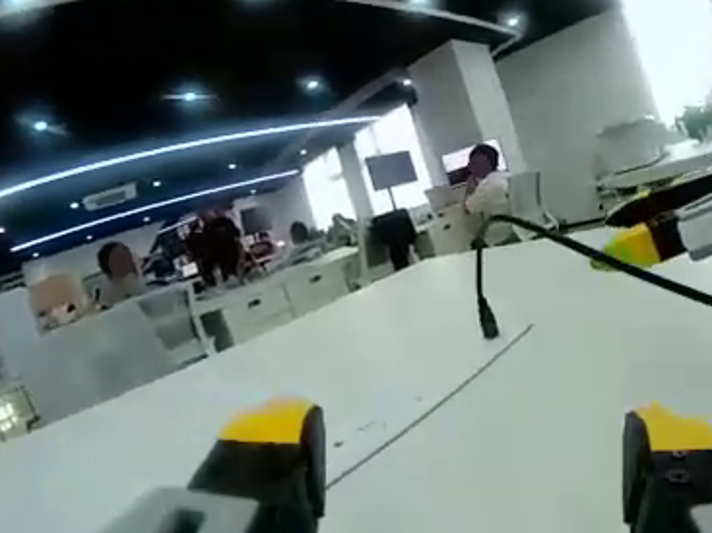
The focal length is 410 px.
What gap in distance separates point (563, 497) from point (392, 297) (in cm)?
64.1

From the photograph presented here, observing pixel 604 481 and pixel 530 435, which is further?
pixel 530 435

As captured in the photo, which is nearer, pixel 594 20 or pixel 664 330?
pixel 664 330

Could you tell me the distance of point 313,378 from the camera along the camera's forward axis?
1.627ft

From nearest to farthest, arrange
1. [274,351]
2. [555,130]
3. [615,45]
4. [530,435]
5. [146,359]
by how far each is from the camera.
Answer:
[530,435]
[274,351]
[146,359]
[615,45]
[555,130]

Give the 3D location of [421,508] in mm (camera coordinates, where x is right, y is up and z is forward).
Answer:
(28, -141, 206)

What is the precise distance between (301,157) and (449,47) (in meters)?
3.172

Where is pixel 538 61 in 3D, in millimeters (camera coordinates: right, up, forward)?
(2303, 2710, 4505)

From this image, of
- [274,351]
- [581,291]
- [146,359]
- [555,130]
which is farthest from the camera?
[555,130]

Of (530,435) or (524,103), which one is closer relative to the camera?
(530,435)

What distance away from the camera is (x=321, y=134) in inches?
235.33

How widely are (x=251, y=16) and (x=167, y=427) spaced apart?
3527 millimetres

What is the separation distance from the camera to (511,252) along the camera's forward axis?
840 mm

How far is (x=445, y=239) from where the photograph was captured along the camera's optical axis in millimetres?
3033

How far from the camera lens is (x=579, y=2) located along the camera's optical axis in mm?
3463

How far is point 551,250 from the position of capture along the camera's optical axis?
0.712 metres

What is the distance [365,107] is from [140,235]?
13.377 ft

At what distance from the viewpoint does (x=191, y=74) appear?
141.77 inches

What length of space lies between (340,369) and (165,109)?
15.095 ft

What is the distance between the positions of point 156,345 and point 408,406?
0.879 metres

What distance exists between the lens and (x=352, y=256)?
2615mm

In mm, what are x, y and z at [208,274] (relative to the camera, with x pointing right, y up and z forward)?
(-1198, -88, 3163)

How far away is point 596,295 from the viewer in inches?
15.93
